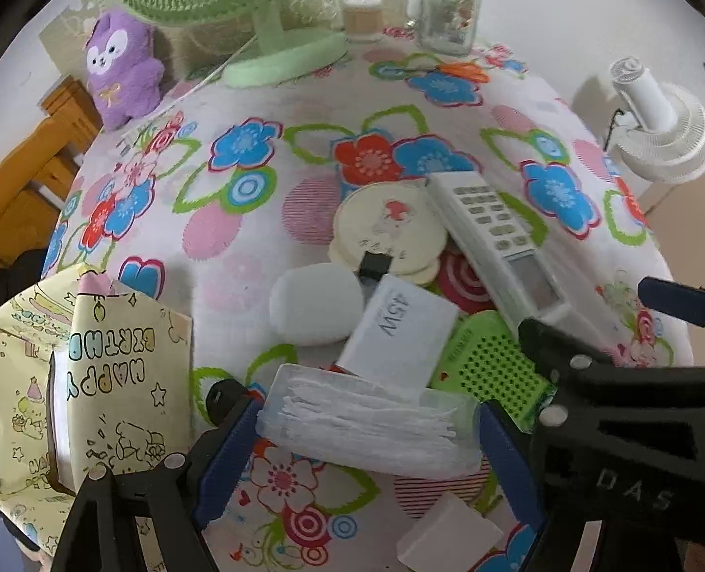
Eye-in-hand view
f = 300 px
Give me the depth of the yellow birthday gift bag at 114,383. 3.9 in.
Give me the range from the camera to the green perforated disc at 492,368. 6.1 in.
Which of the point at 454,401 or the point at 152,241 is the shorter distance from the camera? The point at 454,401.
Guess how far the point at 396,443 is from the lens. 3.8 in.
Tell me how far into the scene the point at 445,521 sits, measured from the camera. 4.4 in.
